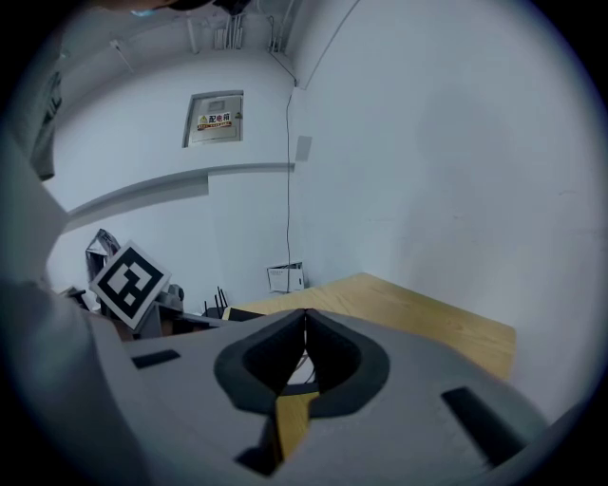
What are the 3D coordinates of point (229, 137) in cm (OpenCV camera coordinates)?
(-58.5, -79.1, 88.9)

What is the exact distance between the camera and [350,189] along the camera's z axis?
652 millimetres

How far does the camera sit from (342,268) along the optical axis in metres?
0.812

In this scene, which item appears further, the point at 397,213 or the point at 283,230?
the point at 283,230

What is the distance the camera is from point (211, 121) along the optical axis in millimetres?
822

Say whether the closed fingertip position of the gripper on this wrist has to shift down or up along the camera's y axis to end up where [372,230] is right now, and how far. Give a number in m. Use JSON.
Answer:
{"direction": "up", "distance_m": 0.092}

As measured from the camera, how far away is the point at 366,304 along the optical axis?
396mm

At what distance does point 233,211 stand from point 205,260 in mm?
459

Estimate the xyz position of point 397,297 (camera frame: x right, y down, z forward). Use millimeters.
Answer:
(294, 185, 394)

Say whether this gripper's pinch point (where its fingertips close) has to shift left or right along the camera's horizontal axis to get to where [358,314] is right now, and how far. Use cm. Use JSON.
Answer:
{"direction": "right", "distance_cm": 15.3}

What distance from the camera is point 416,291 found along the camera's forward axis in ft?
1.297

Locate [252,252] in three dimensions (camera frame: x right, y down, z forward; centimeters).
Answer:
(-39.7, 9.3, 103.0)

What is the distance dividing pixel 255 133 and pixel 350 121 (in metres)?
0.736

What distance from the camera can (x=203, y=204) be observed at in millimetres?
963

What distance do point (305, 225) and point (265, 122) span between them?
0.888 metres

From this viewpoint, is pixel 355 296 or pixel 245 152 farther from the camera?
pixel 245 152

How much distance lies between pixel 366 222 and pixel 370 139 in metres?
0.348

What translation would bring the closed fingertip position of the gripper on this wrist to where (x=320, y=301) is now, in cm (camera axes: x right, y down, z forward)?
(5.7, 15.0, 34.1)

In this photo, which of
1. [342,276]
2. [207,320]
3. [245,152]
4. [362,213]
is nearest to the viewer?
[207,320]

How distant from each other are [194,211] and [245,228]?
17.84 inches

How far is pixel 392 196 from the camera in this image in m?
0.445

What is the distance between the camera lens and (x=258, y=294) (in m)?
1.070

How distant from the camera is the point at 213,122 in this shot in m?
0.830

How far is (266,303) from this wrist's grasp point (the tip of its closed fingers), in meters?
0.416

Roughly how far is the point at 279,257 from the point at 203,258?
0.613 m

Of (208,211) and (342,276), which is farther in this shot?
(208,211)

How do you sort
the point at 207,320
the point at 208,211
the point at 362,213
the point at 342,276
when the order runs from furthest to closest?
1. the point at 208,211
2. the point at 342,276
3. the point at 362,213
4. the point at 207,320
